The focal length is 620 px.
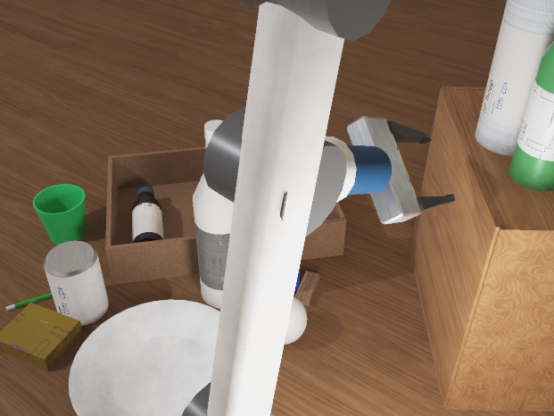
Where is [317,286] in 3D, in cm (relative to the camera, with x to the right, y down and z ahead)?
(6.4, 12.5, 99.4)

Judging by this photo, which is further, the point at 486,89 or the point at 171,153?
the point at 171,153

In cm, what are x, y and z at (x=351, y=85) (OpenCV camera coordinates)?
(18.6, -30.5, 154.1)

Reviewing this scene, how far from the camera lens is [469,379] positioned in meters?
0.779

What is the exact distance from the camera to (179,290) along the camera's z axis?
984 millimetres

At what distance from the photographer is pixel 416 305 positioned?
3.159 ft

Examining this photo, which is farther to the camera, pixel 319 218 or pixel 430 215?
pixel 430 215

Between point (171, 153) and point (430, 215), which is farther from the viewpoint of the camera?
point (171, 153)

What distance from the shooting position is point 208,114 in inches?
55.85

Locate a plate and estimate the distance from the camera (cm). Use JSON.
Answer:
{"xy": [144, 371], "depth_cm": 85.8}

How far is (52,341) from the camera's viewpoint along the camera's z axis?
2.847 ft

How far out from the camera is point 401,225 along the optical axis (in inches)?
43.91

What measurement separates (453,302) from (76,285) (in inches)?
20.07

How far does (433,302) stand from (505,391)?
15.4cm

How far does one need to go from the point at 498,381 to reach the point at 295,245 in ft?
1.498

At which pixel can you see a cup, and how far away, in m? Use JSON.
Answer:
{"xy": [64, 221], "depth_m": 1.023}

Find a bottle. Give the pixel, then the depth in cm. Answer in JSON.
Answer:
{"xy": [146, 217], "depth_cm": 104.1}

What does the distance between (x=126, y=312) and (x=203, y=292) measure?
4.67 inches

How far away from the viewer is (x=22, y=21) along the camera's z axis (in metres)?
1.834

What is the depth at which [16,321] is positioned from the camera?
2.937ft

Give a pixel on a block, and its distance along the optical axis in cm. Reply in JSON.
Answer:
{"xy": [307, 287], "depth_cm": 97.4}
